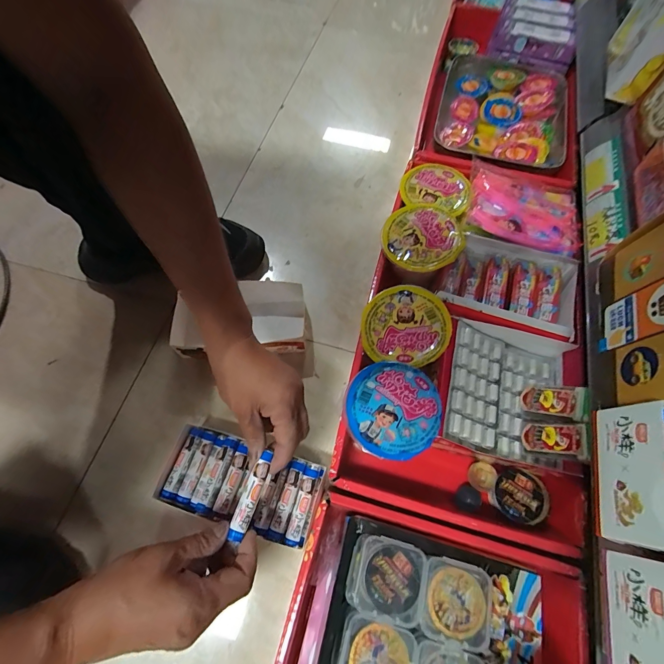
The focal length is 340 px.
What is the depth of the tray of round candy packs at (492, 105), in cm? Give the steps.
Opposite edges: (441, 98), (566, 124)
Real size ≈ 21.6 cm
Apparent size = √((566 - 441)² + (124 - 98)²) = 128 px
Distance = focal length × real size / apparent size = 340 × 21.6 / 128 = 57.4 cm
